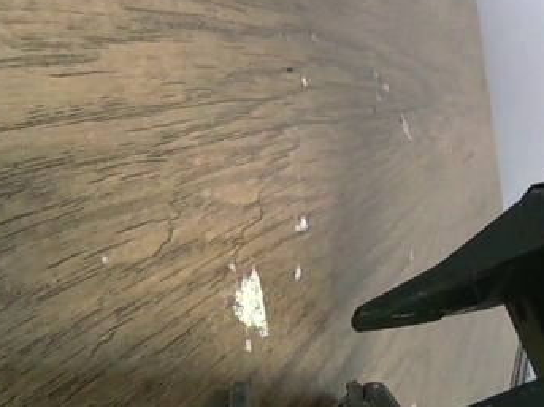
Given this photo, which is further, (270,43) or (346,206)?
(346,206)

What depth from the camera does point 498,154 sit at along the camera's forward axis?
75.5 centimetres

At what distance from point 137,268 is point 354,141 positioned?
152 mm

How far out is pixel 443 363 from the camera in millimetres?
370

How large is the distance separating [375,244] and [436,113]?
0.623ft

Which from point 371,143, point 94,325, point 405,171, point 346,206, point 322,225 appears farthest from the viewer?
point 405,171

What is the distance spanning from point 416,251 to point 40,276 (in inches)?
10.33

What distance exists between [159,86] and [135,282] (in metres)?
0.045

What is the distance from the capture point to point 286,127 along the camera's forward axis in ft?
0.666

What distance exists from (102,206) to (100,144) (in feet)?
0.040

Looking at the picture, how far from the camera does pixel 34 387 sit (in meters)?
0.103

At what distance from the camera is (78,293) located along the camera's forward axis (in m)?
0.114

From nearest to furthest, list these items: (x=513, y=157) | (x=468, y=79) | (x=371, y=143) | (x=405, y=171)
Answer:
1. (x=371, y=143)
2. (x=405, y=171)
3. (x=468, y=79)
4. (x=513, y=157)

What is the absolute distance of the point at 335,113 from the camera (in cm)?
24.6

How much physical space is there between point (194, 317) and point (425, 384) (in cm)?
22.1

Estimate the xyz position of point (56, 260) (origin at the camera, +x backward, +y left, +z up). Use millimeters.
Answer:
(-110, 38, -10)

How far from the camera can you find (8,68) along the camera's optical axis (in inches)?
4.13

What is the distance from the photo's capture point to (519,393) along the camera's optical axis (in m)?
0.186

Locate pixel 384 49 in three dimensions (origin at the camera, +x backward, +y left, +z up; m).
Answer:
(-0.323, -0.059, 0.081)

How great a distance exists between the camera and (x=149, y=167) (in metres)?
0.136

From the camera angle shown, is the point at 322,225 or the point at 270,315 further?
the point at 322,225

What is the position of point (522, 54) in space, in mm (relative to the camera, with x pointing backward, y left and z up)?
(-725, -298, 177)
